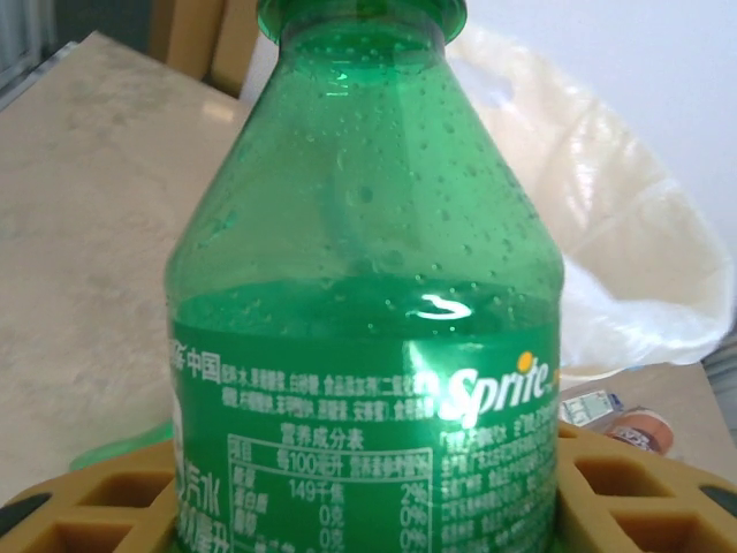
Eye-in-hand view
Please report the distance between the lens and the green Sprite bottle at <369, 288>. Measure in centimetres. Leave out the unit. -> 5.0
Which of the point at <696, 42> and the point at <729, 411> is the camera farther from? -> point at <729, 411>
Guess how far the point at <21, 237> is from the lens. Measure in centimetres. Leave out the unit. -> 39.4
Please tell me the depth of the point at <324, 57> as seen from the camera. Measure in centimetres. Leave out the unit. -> 6.5
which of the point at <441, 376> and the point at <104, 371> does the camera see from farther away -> point at <104, 371>
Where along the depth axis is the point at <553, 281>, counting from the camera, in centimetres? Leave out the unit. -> 6.0
